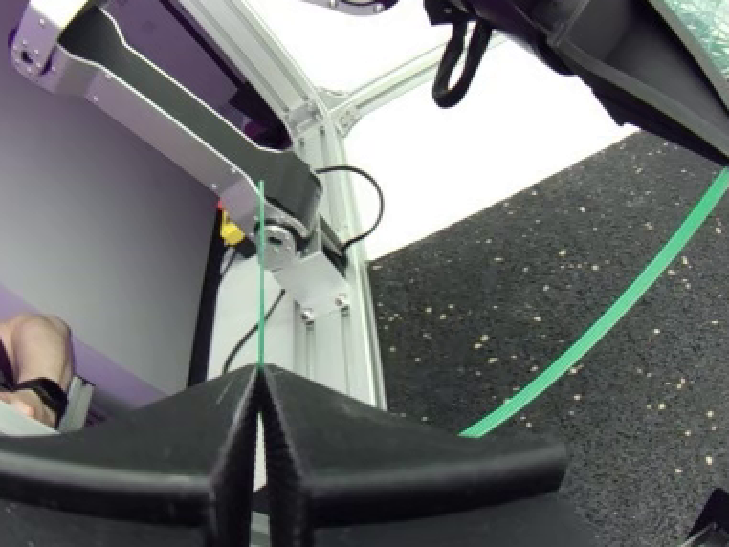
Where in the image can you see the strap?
(611, 320)

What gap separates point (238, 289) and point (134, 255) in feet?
3.56

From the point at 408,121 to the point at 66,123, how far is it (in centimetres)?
136.2

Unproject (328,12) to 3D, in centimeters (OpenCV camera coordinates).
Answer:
(-3.9, -42.0, 61.2)

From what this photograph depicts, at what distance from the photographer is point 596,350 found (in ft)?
0.99

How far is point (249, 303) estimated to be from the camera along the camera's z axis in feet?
1.82

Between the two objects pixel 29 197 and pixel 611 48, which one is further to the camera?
pixel 29 197

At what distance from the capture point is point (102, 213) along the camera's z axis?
134.7 centimetres

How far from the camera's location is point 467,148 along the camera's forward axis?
1.751 feet

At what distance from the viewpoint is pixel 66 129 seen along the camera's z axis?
49.72 inches

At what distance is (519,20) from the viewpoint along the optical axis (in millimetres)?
131

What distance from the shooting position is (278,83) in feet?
2.13

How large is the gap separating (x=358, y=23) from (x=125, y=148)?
51.56 inches

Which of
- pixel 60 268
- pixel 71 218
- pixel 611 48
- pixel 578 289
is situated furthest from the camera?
pixel 71 218

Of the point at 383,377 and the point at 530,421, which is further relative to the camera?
the point at 383,377

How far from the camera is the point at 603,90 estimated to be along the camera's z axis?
0.399 feet

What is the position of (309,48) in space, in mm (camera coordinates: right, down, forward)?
(-77, -374, 653)

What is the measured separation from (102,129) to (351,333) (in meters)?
1.57
